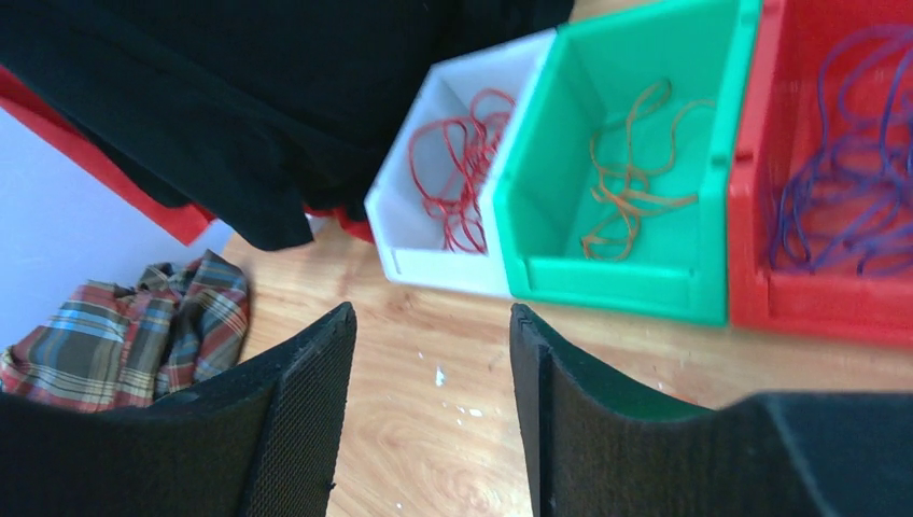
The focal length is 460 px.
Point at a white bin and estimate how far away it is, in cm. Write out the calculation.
Pixel: (502, 67)
Edges: (432, 287), (470, 54)
Size in the image = √((470 − 432)² + (287 − 54)²) = 236 px
Physical size ≈ 18.8 cm
Depth = focal length × physical size ÷ size in the image = 460 × 18.8 ÷ 236 = 36.6 cm
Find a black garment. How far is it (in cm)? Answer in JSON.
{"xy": [239, 97], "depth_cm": 30.2}
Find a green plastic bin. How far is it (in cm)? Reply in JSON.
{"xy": [676, 40], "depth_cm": 27.9}
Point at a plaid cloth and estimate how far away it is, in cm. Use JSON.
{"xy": [131, 344], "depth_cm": 46.7}
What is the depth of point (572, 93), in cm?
31.3
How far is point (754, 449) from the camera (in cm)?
3.5
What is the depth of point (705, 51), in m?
0.278
